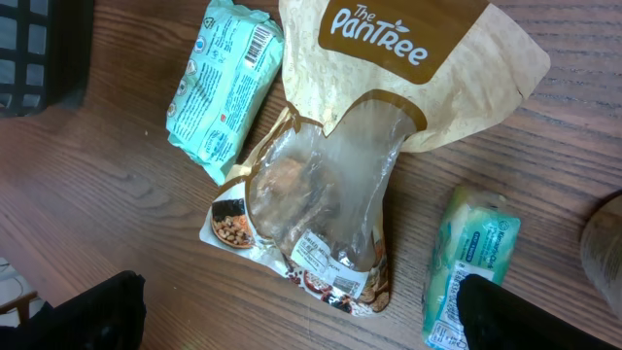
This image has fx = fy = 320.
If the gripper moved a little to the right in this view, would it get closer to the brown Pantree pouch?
Yes.
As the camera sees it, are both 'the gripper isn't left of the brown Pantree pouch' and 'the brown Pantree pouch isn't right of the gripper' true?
No.
